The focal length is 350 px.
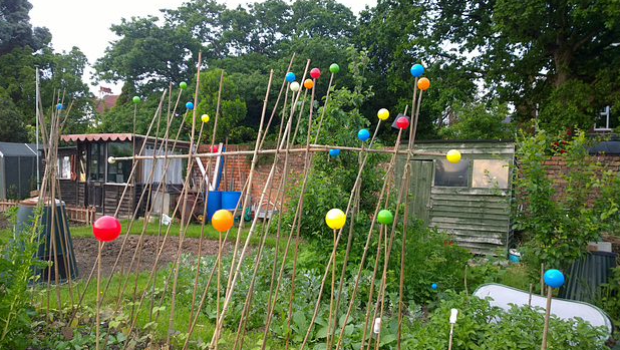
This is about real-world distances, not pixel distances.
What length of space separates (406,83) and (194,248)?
8.29 meters

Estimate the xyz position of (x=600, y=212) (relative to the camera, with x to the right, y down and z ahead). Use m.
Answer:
(2.69, 0.34, 3.23)

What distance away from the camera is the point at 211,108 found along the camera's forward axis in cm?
1041

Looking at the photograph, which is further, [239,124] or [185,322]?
[239,124]

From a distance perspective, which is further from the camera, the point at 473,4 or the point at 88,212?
the point at 473,4

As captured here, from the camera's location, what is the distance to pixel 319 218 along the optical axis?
379 cm

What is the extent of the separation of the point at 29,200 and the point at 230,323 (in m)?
3.17

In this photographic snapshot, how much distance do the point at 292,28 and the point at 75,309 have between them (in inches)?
669

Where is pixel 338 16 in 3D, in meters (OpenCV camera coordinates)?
(1.34, -7.37, 16.42)

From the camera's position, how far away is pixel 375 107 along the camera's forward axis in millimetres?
13678

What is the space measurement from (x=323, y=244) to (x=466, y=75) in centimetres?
872

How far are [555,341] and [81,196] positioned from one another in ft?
34.1

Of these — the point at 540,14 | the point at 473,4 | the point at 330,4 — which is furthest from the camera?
the point at 330,4

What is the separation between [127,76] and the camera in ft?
52.4

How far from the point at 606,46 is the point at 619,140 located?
2.98 m

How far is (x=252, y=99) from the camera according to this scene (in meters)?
13.8

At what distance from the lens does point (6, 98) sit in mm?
14511

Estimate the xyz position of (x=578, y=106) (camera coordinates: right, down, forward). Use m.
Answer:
(6.22, -1.58, 8.11)

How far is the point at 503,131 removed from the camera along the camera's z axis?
13585 mm

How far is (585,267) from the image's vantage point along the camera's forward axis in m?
3.53

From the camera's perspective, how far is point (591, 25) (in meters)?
8.35

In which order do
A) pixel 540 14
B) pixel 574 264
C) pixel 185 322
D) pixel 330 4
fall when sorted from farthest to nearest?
pixel 330 4 > pixel 540 14 > pixel 574 264 > pixel 185 322

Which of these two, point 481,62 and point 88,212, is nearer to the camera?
point 88,212
